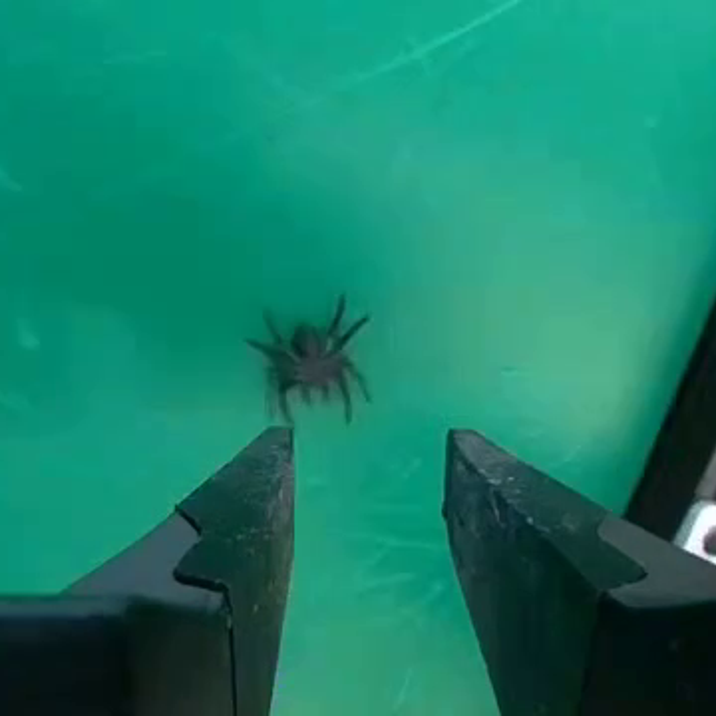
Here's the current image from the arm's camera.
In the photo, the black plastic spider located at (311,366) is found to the left of the gripper.
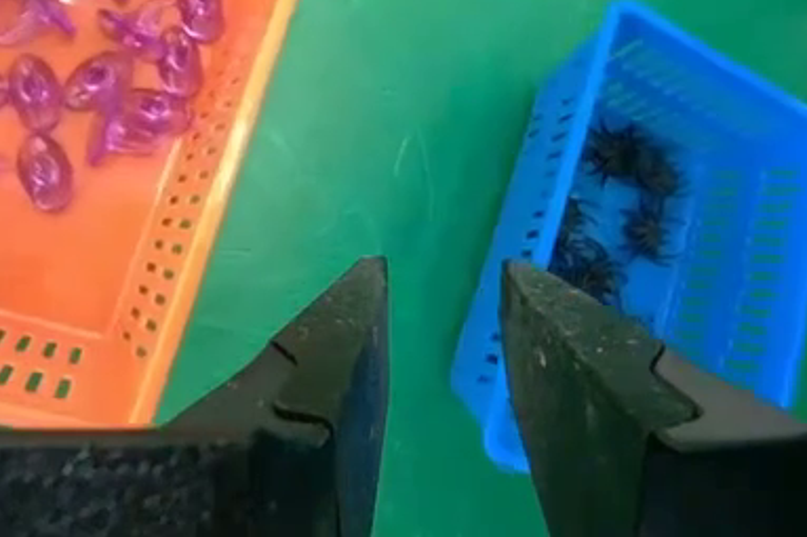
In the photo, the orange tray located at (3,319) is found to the left of the gripper.
